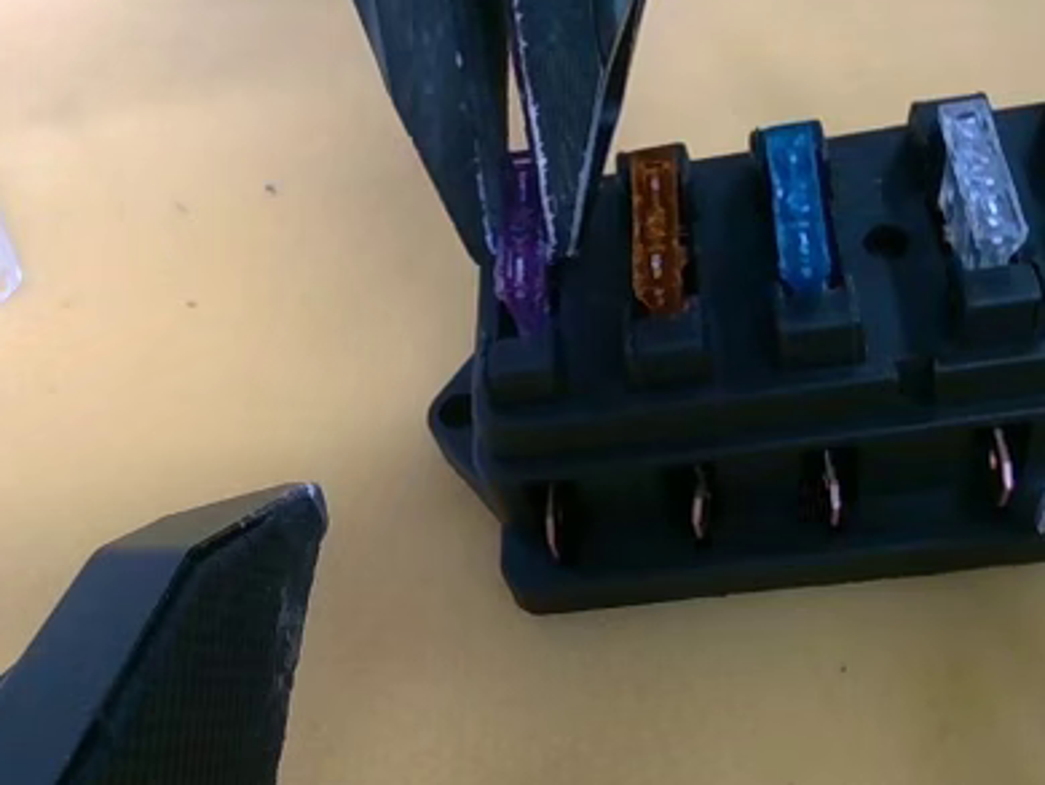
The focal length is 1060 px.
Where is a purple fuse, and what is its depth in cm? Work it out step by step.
Pixel: (521, 261)
Edge pixels: (521, 154), (521, 333)
Span in the image = 333 - 154 = 179 px
Physical span ~ 1.7 cm
Depth = focal length * physical span / span in the image = 1060 * 1.7 / 179 = 10.1 cm
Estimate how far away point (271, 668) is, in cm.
8.8
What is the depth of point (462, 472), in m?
0.128
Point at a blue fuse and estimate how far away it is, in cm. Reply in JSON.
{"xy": [794, 143], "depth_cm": 10.3}
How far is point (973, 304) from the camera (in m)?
0.096
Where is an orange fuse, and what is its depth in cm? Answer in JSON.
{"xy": [652, 170], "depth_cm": 10.4}
